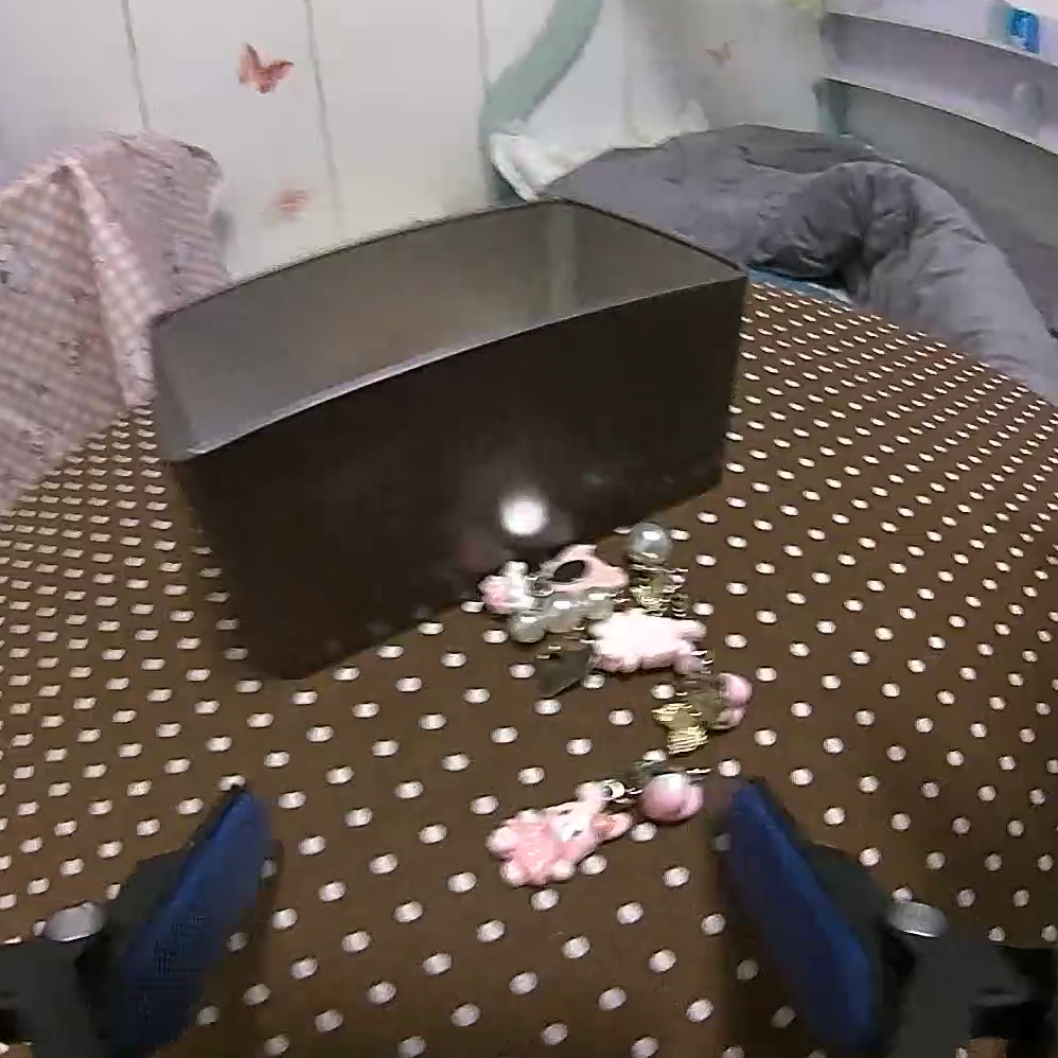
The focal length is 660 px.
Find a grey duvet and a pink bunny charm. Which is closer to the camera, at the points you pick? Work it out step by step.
Grey duvet: at (926, 257), depth ~ 64.3 cm
Pink bunny charm: at (543, 845), depth ~ 11.8 cm
Compare the depths: 11.8 < 64.3
Answer: pink bunny charm
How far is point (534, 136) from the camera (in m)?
1.27
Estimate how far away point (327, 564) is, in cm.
13.6
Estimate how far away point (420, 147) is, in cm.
126.5
